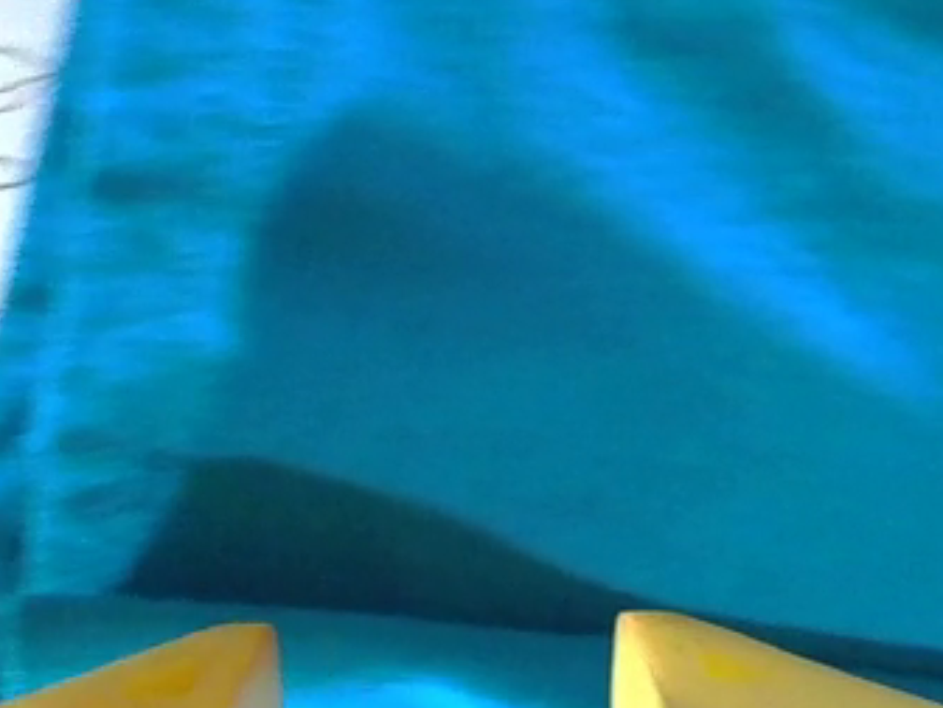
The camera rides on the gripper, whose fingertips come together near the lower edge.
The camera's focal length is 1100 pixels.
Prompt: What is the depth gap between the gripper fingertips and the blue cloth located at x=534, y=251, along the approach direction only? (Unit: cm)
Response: 4.9 cm or so.

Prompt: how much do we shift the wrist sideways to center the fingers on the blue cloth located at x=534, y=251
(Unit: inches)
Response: Approximately 0.4 in to the right.

